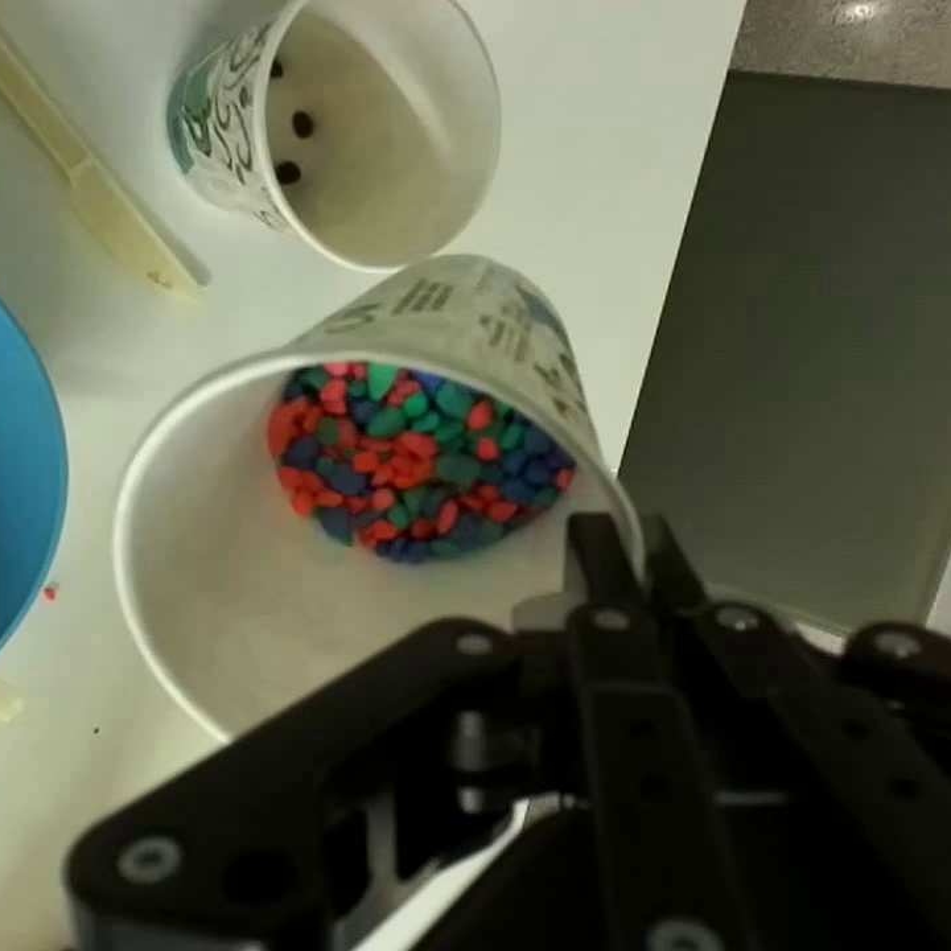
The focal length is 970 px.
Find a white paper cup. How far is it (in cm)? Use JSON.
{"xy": [379, 64], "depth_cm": 33.2}
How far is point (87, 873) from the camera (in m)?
0.08
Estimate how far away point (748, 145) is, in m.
0.74
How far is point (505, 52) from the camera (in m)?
0.45
